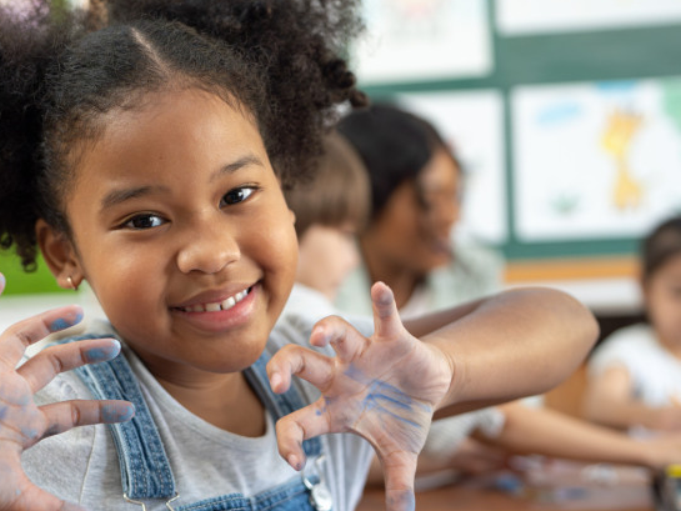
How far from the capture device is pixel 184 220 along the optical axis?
0.77 meters

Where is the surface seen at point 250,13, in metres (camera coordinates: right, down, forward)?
(-0.08, -0.22, 0.97)

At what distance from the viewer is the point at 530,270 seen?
2.86 meters

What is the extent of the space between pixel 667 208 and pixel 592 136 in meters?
0.27

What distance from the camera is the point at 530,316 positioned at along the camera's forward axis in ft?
3.18

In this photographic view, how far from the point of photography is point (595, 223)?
284 centimetres

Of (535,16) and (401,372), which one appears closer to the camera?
(401,372)

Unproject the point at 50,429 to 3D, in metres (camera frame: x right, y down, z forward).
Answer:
(-0.18, 0.11, 0.63)

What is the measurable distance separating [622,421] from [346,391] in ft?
4.79

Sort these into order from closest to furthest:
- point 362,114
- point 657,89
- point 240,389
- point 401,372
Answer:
point 401,372 → point 240,389 → point 362,114 → point 657,89

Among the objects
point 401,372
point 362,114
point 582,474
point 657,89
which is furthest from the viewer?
point 657,89

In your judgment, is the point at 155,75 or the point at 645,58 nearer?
the point at 155,75

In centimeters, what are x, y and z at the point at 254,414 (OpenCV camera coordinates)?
(-8, 14, 92)

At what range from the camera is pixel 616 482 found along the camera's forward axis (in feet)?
5.08

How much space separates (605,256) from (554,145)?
33 cm

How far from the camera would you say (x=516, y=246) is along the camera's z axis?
2.87m

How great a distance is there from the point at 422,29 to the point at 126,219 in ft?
7.28

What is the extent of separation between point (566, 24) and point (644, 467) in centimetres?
162

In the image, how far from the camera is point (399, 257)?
202cm

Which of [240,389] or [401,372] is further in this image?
[240,389]

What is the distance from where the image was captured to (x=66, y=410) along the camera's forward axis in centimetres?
64

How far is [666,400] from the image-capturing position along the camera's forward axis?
2.38 m

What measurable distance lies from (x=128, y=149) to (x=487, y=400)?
385mm
